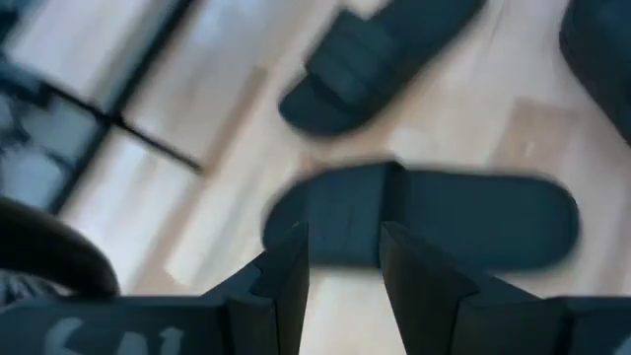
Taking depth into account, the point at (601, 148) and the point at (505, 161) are 66 mm apart.
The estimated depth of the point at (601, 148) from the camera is 242 mm.
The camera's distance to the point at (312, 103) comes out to 326 mm.
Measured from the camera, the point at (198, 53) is 465 mm away.
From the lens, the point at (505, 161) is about 265 mm away.
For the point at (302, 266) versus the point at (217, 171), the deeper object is the point at (217, 171).
